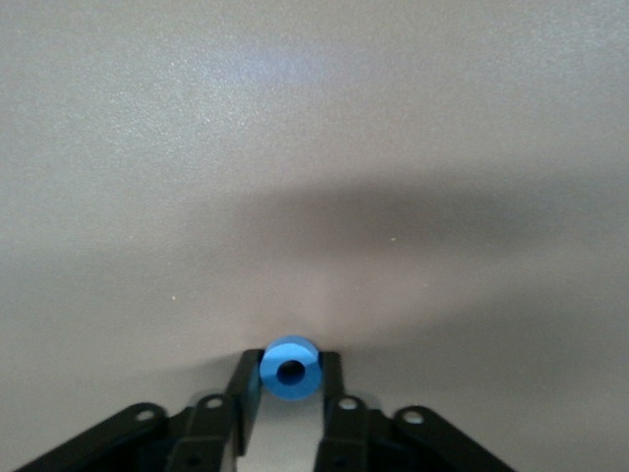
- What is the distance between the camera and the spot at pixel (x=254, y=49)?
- Roughly 13.7 centimetres.
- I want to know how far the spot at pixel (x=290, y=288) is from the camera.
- Roughly 15.3 centimetres.
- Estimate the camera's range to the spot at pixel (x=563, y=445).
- Roughly 16.3 centimetres.
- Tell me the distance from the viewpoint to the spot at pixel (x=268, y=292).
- Roughly 15.4 centimetres.
